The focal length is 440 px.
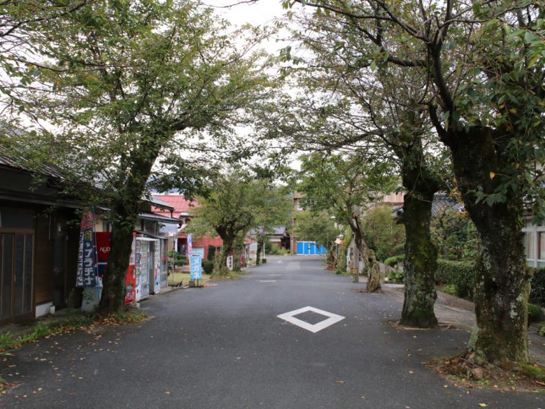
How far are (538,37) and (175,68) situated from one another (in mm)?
6876

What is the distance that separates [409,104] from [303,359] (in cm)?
499

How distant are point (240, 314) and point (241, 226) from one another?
18064 millimetres

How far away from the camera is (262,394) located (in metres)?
5.45

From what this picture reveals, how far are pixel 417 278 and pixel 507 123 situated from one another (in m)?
4.77

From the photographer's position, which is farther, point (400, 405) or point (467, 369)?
point (467, 369)

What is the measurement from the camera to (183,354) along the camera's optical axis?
758 centimetres

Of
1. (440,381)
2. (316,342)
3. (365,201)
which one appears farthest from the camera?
(365,201)

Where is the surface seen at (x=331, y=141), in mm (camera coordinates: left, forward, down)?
(-1455, 10619, -1533)

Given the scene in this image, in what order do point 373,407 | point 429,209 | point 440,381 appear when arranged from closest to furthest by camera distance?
point 373,407 → point 440,381 → point 429,209

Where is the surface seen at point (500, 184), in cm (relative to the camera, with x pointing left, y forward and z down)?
(-297, 563, -26)

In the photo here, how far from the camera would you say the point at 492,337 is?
6.18 m

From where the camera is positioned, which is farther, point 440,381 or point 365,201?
point 365,201

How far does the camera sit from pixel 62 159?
9123 mm

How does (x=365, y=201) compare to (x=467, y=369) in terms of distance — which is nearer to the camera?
(x=467, y=369)

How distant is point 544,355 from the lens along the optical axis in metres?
7.57

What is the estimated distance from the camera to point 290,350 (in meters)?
7.87

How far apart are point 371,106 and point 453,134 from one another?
3.53 meters

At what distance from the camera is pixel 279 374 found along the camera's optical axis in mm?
6359

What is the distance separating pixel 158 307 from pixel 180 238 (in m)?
31.1

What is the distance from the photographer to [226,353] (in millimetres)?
7645

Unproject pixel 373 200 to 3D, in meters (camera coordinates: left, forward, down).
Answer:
(-3.11, 13.44, -0.13)

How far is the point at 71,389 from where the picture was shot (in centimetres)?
569
